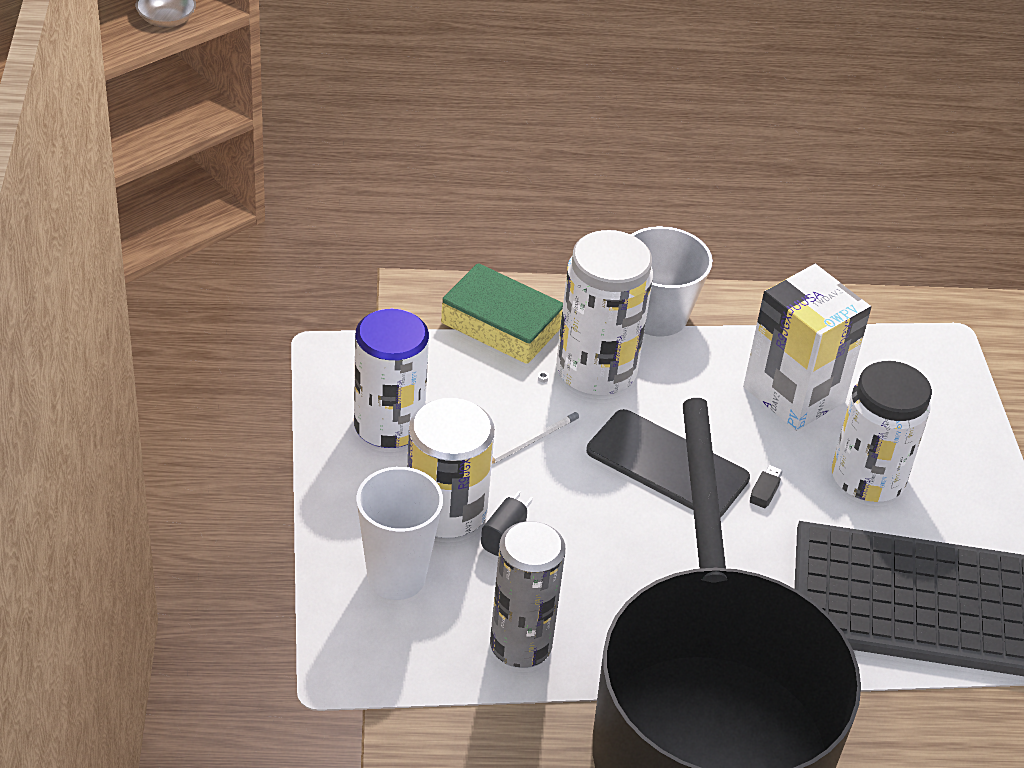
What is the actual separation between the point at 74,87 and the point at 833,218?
164.9 cm

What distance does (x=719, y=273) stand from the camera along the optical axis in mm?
2899

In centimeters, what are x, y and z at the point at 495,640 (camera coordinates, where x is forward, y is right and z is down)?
(159.0, -1.4, 21.4)

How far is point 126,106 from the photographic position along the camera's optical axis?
2767 mm

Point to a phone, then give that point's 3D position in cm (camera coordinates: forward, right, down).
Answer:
[660,459], at (177.0, 13.8, 7.0)

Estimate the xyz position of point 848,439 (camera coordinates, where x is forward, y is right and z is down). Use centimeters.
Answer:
(172.7, 30.5, 5.0)

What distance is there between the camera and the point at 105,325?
1838mm

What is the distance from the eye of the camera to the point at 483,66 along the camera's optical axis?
127.38 inches

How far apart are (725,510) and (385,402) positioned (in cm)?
32.4

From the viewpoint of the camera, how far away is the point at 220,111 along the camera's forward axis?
2774 millimetres

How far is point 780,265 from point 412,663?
147.5 cm

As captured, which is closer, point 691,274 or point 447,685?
point 447,685

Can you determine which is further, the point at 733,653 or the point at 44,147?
the point at 733,653

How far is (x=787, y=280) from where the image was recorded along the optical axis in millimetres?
1781

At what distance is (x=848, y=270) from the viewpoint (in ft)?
9.60

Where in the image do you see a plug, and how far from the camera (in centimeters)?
(502, 521), 166.8 centimeters

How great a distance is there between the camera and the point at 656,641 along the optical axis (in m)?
1.58

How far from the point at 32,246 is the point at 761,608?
2.121ft

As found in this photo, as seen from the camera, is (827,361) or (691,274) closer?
(827,361)
